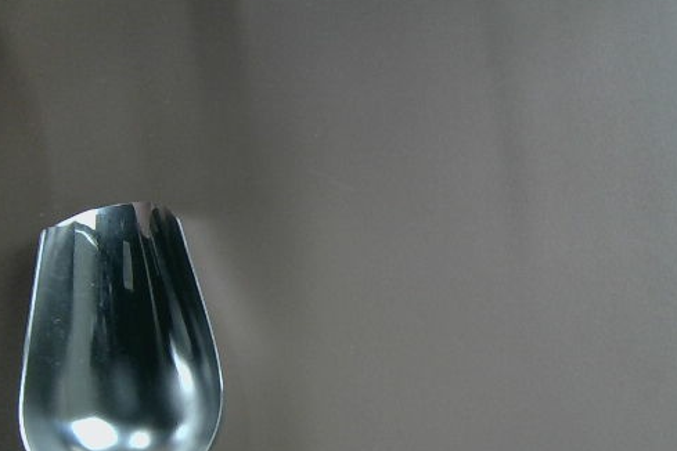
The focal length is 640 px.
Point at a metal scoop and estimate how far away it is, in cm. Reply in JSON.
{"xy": [119, 374], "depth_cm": 31.5}
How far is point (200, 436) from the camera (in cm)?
31.2
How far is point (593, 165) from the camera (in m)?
0.335
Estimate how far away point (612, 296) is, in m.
0.339
